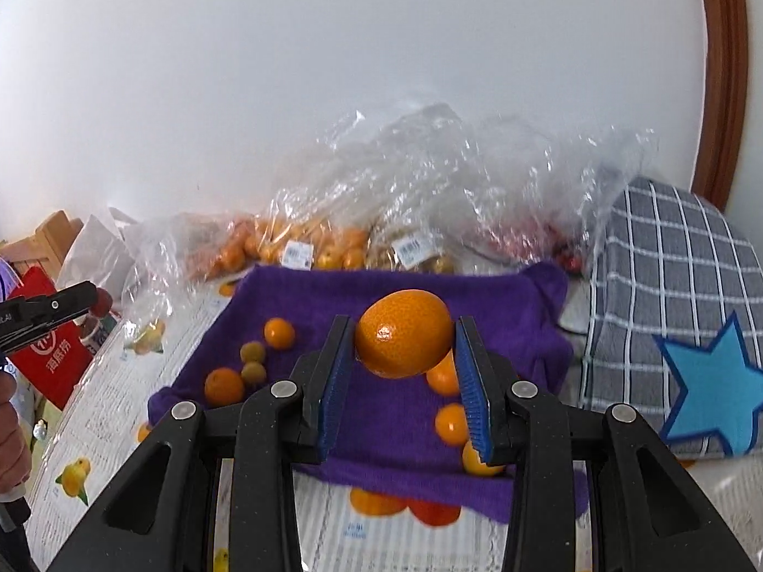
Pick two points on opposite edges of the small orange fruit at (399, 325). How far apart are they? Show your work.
Actual size ≈ 3.0 cm
Opposite edges: (389, 294), (416, 374)
Apparent size = sqrt((416 - 389)^2 + (374 - 294)^2) = 84 px
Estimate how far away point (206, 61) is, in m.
0.402
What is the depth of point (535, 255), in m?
0.346
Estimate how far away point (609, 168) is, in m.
0.297
